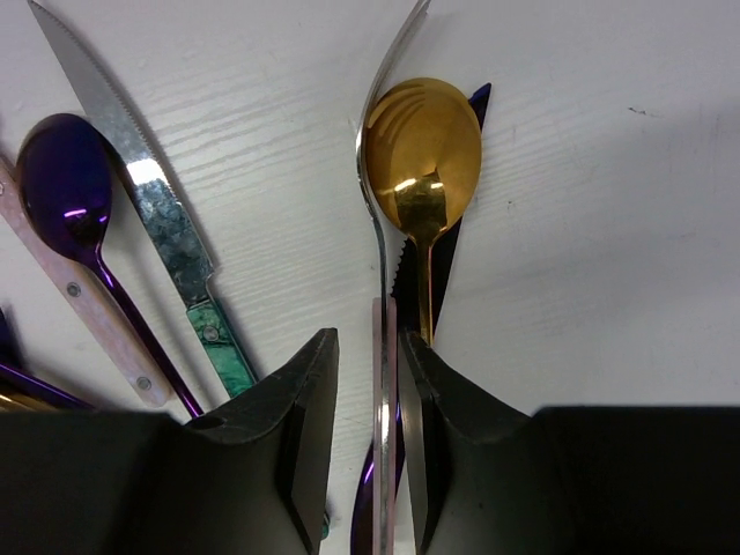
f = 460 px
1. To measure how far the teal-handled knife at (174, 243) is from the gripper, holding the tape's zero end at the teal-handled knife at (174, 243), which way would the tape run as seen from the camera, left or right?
Right
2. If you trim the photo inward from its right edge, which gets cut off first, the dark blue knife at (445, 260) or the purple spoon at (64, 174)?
The dark blue knife
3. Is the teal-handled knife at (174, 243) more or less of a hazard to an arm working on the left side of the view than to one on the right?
More
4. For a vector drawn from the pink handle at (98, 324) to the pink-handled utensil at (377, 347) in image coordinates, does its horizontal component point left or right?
Right
